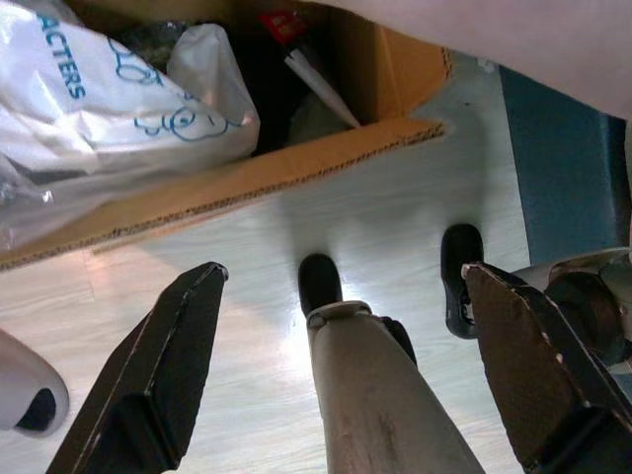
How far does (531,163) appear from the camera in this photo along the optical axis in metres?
0.619

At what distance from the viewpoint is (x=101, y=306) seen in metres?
0.610

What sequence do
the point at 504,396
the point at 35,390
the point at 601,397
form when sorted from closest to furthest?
the point at 601,397 < the point at 504,396 < the point at 35,390

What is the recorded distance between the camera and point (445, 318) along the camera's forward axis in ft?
2.070

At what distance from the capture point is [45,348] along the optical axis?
2.000 ft

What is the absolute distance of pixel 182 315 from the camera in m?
0.081

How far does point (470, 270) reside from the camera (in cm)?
11.0

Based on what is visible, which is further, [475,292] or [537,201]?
[537,201]

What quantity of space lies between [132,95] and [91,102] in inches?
0.78

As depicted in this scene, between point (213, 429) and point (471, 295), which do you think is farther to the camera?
point (213, 429)

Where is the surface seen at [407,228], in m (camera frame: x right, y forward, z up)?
(0.136, 0.625, 0.012)

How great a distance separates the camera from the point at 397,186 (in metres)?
0.620

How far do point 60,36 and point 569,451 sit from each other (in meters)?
0.238

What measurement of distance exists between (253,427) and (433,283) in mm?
363

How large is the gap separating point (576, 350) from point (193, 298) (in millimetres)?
76

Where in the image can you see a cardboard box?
(247,168)

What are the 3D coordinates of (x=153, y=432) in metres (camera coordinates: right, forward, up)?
(-0.029, 0.071, -0.035)

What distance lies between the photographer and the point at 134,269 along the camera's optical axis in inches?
24.05
